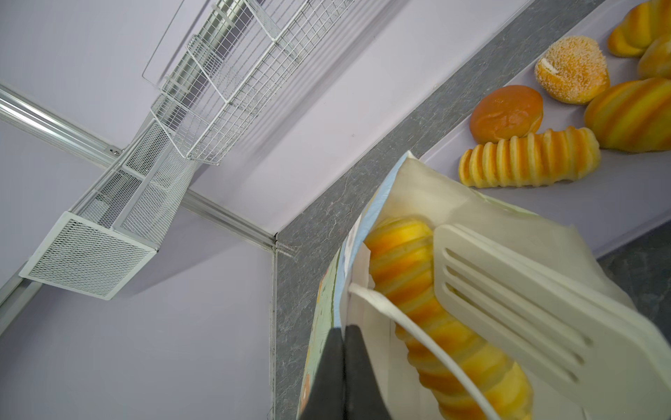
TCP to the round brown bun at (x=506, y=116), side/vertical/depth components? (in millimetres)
right: 239, then up: 46, then forward: 285

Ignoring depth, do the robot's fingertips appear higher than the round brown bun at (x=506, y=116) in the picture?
no

